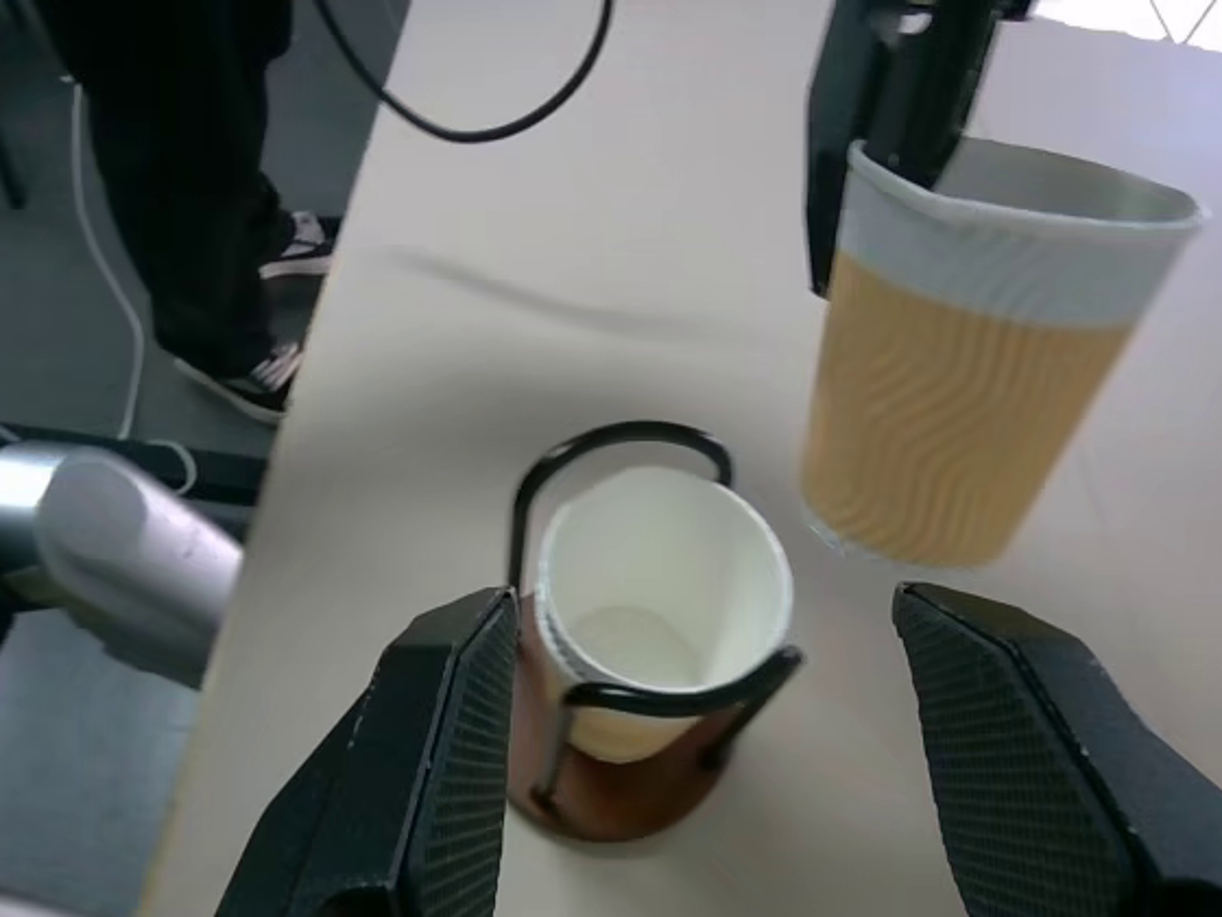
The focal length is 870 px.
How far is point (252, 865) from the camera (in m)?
0.06
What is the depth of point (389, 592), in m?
0.34
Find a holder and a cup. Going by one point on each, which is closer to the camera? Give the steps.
Holder: at (653, 795), depth ≈ 30.1 cm
Cup: at (991, 293), depth ≈ 16.8 cm
Comparison: 16.8 < 30.1
Closer to the camera: cup
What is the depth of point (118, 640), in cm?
48.7
